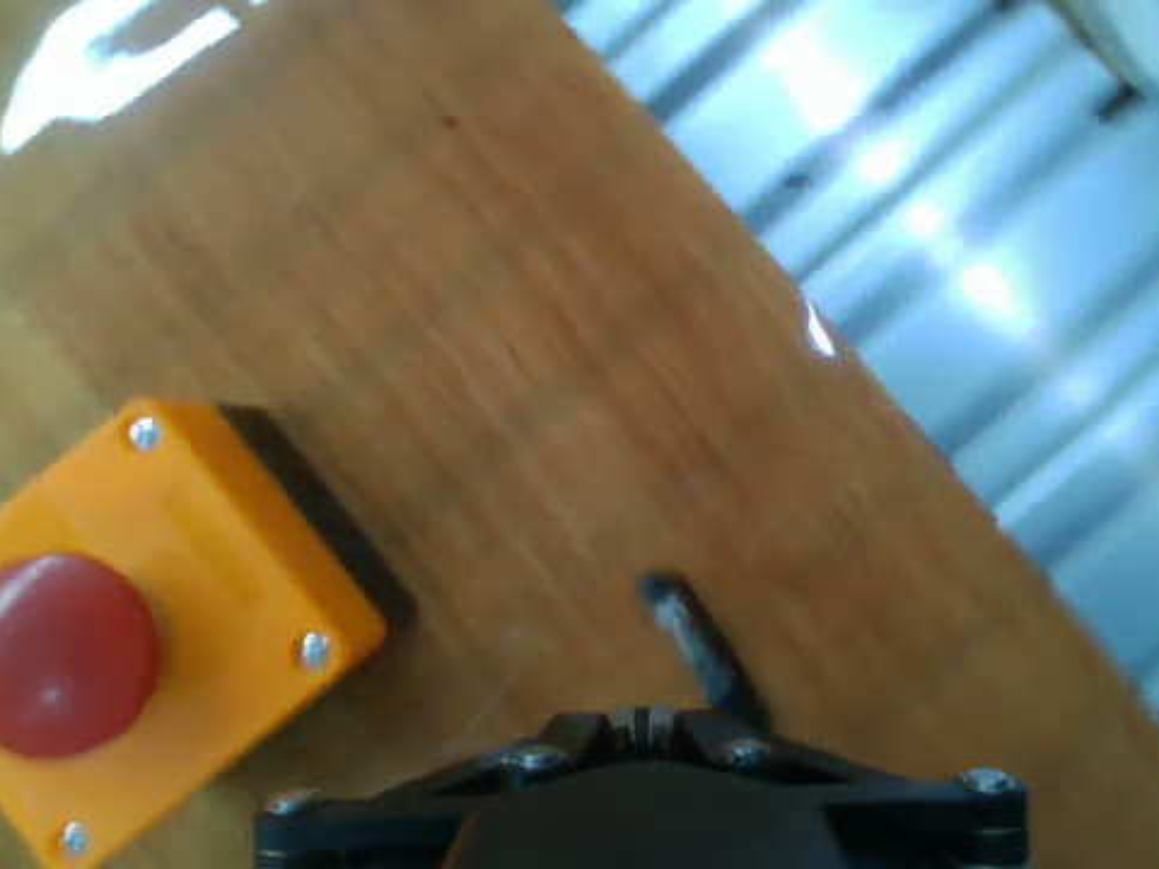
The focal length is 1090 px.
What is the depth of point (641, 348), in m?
0.301
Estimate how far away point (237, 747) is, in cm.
24.0
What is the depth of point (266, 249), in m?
0.305
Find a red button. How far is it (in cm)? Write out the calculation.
Pixel: (56, 638)
Endpoints: (54, 556), (54, 756)
Size in the image = 756 - 556 = 200 px
True size ~ 4.0 cm
Distance from the camera = focal length * true size / size in the image = 1090 * 4.0 / 200 = 21.8 cm
